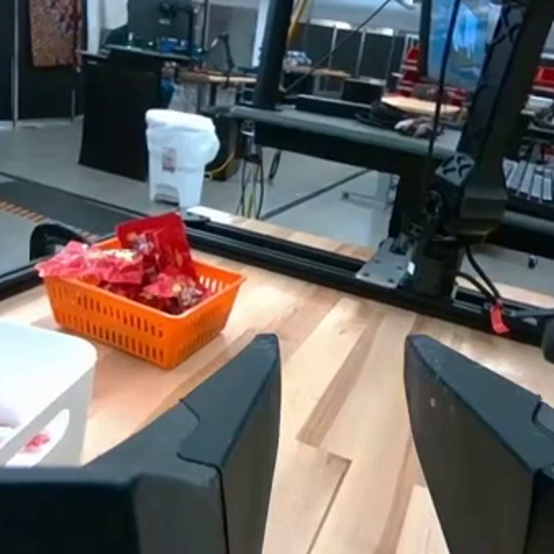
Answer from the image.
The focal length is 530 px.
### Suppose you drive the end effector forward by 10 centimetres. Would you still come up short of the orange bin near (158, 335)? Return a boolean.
true

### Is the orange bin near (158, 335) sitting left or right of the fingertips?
Looks like left.

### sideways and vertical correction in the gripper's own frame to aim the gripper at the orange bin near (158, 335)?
The gripper should go 12.1 centimetres left and 14.2 centimetres down.

